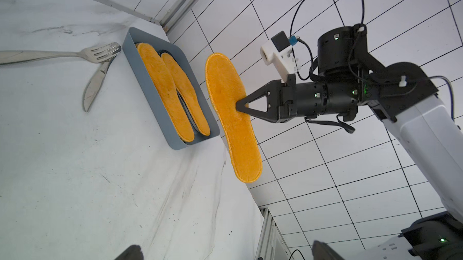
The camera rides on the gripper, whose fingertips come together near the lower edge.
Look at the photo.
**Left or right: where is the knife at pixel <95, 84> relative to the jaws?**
left

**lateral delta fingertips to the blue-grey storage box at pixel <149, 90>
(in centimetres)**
15.8 centimetres left

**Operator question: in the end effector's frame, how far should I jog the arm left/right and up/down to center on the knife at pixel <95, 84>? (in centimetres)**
21.8 centimetres left / 5.0 centimetres up

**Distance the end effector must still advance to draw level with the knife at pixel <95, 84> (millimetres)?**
253 millimetres

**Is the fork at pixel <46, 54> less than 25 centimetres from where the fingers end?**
nope

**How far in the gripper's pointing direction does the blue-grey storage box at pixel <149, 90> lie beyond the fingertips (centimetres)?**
32.8 centimetres

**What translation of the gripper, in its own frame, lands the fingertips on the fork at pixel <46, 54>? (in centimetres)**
25.4 centimetres left / 9.2 centimetres up / 22.2 centimetres forward

